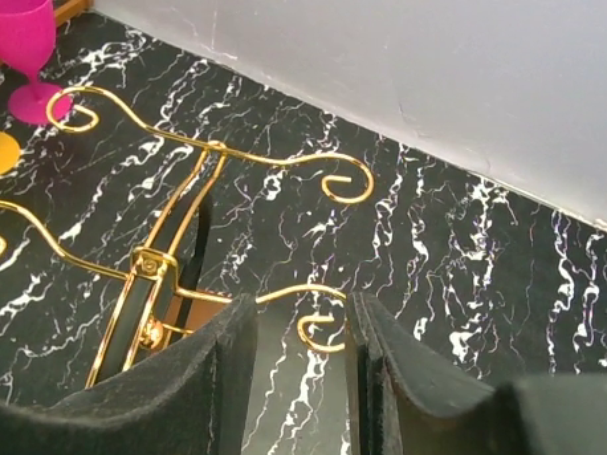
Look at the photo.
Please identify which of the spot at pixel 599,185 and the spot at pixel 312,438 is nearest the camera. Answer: The spot at pixel 312,438
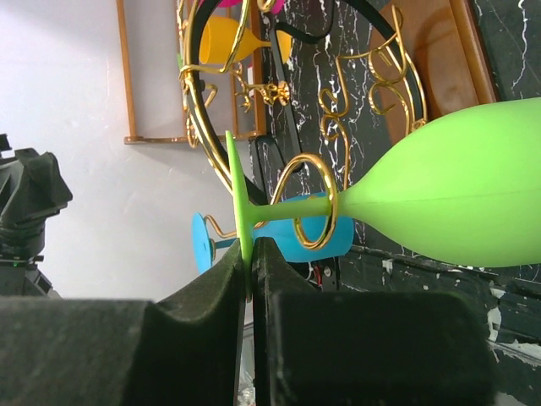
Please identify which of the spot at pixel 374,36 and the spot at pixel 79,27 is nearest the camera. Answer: The spot at pixel 374,36
